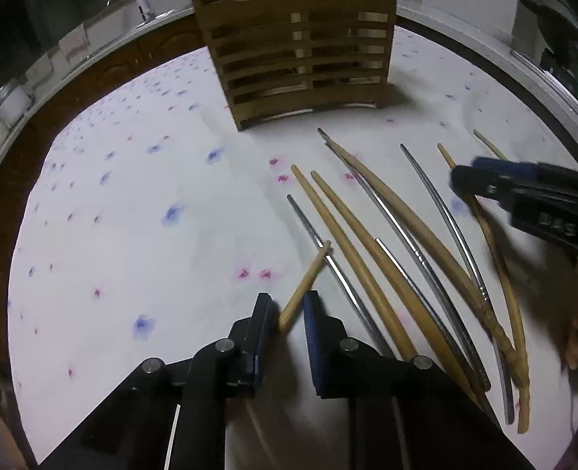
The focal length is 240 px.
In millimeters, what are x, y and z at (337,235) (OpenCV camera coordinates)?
(28, 0, 139)

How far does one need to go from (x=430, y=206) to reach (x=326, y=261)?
0.268 feet

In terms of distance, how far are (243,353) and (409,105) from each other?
24.8cm

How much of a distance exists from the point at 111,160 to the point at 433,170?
0.306 m

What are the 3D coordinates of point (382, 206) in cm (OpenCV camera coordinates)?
(5.9, -1.8, 14.6)

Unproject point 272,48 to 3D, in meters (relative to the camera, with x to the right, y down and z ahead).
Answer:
(-0.011, -0.133, 0.137)

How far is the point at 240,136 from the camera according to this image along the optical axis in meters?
0.190

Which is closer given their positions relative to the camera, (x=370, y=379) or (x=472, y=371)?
(x=370, y=379)

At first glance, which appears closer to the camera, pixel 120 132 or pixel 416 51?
pixel 120 132

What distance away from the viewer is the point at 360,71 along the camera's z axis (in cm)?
16.4

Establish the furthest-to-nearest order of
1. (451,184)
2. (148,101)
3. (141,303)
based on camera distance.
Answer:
(148,101) > (451,184) > (141,303)

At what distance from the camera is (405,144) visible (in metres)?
0.171

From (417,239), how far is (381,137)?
0.092m

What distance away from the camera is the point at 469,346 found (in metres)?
0.099

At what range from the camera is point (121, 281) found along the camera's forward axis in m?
0.137

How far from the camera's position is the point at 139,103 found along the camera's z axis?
0.859 ft

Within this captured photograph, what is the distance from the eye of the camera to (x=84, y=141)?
0.246 metres

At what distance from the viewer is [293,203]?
0.502 ft

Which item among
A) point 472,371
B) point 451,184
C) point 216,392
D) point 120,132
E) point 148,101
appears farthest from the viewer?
point 148,101

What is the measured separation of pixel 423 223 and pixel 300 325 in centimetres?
9.5

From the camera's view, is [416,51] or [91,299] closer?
[91,299]

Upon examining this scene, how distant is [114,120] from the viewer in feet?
0.833

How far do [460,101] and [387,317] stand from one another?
0.264 metres
